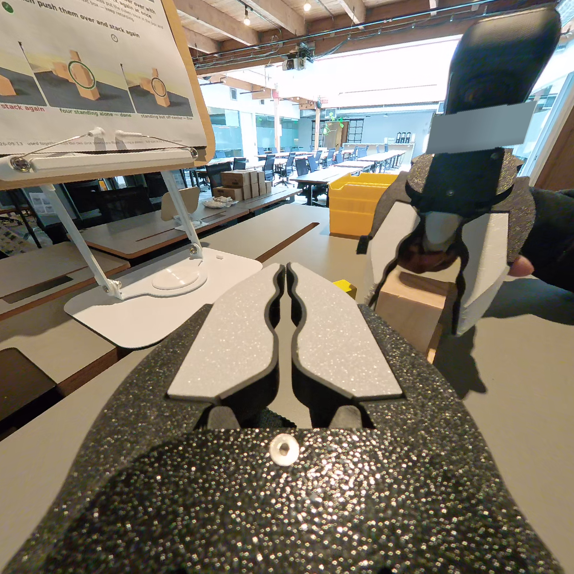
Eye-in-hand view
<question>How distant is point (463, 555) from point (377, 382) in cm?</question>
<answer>3.4</answer>
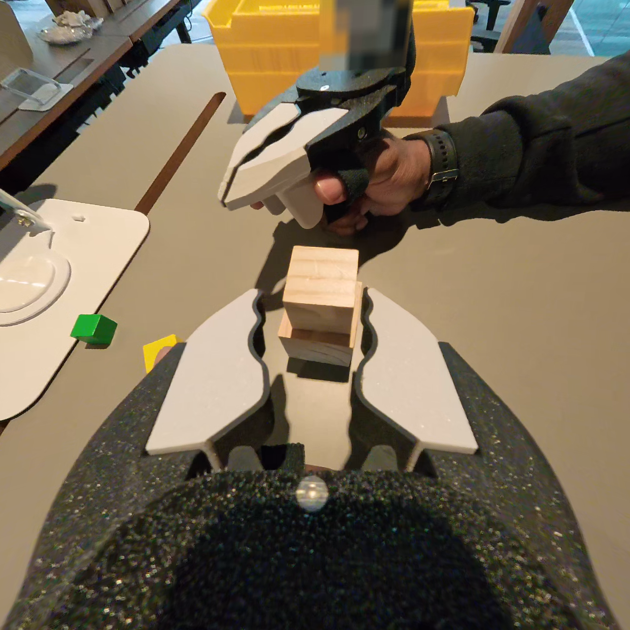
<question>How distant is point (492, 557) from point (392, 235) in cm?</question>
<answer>26.2</answer>
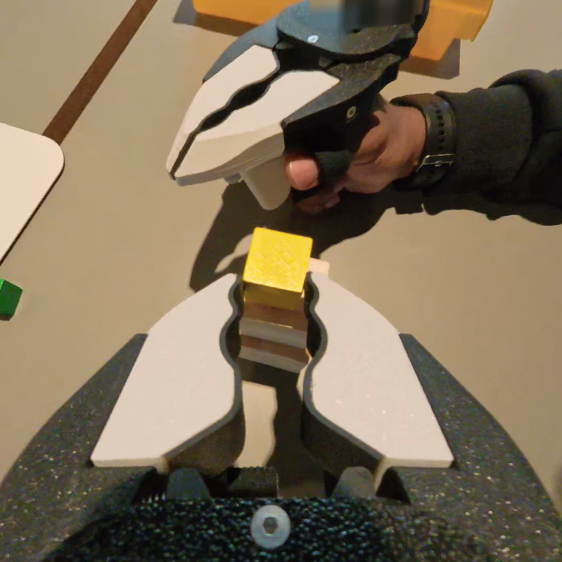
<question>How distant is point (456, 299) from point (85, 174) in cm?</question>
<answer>32.4</answer>
